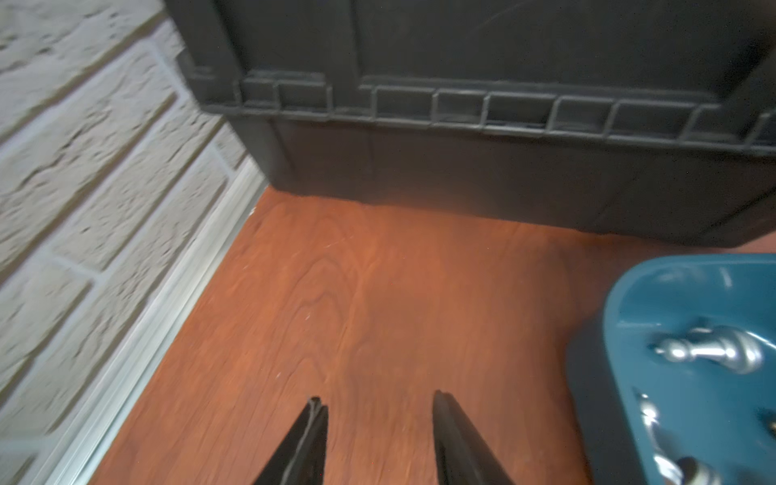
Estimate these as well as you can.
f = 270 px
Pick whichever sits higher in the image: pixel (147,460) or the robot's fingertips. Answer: The robot's fingertips
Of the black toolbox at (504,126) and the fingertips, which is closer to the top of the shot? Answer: The black toolbox at (504,126)
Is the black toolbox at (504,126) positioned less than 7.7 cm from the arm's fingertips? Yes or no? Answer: No
